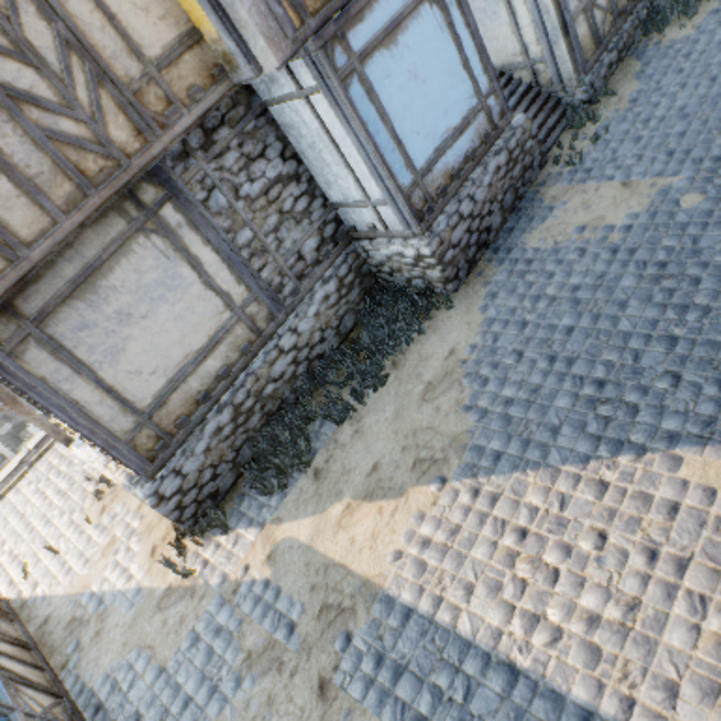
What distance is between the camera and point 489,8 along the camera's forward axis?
10.9m

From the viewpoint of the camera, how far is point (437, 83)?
29.0 ft

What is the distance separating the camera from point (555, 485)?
6136mm

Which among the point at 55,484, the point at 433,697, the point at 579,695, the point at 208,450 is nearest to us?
the point at 579,695

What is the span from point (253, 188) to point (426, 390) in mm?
3839

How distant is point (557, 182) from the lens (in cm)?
994

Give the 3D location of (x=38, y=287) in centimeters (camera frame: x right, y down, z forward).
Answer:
(-366, -83, 726)

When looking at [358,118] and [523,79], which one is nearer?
[358,118]

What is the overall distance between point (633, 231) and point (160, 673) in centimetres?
839

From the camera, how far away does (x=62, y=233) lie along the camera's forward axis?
22.2 feet

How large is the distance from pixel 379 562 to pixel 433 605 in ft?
3.00

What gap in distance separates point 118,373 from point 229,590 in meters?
3.10

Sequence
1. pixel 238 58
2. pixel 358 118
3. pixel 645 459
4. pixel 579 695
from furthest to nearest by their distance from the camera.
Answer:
pixel 358 118 → pixel 238 58 → pixel 645 459 → pixel 579 695

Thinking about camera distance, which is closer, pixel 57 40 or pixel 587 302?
pixel 57 40

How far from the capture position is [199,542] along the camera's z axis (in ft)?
27.8

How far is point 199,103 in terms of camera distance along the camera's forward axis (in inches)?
297

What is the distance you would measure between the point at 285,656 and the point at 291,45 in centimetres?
700

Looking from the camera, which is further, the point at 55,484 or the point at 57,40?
the point at 55,484

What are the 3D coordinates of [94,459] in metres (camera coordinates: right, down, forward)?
(-4.08, 1.56, 9.68)

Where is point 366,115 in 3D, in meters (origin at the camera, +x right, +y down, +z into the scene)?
(0.12, -3.25, 8.07)

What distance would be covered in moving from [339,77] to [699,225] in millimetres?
5008

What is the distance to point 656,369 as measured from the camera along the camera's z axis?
6410mm

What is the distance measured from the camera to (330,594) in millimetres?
6771
